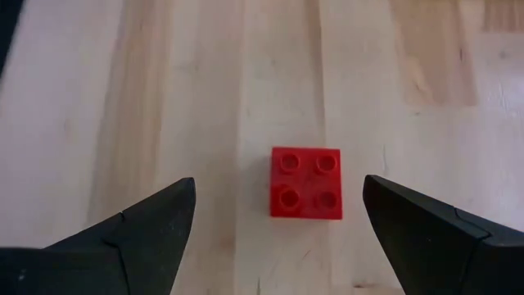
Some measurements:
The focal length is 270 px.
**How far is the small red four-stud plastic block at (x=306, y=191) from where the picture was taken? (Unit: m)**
around 0.118 m

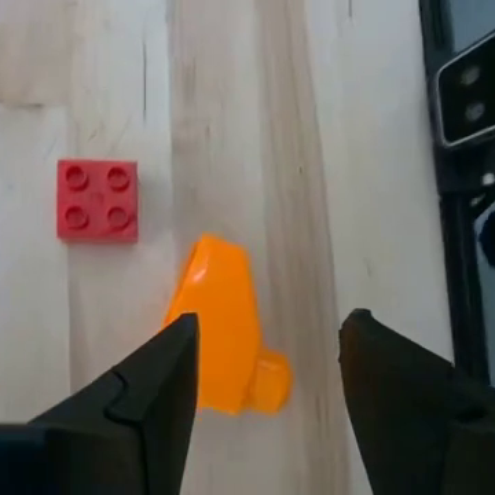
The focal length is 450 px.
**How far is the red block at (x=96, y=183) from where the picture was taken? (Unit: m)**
around 0.180 m

